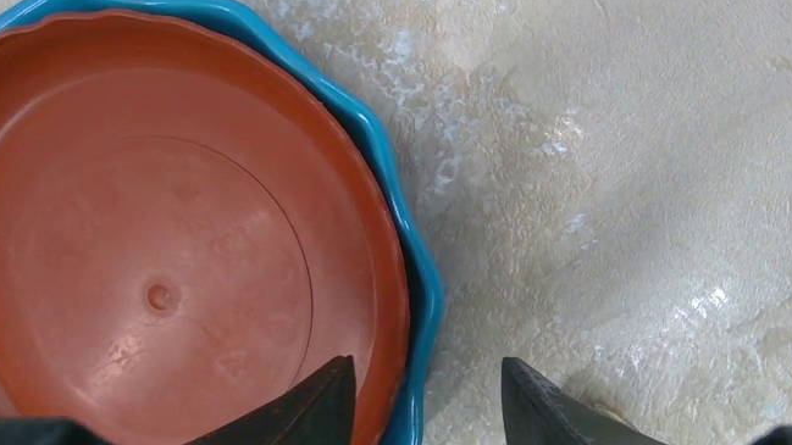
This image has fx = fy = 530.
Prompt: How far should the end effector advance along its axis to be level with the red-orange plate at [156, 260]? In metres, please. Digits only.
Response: 0.040

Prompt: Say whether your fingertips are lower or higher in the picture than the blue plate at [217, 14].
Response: lower

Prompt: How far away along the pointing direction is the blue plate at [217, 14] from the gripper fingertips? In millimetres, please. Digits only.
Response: 65

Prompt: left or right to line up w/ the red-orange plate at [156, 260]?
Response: left

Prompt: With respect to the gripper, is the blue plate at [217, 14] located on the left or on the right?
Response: left

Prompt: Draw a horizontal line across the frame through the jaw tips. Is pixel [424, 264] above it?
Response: yes

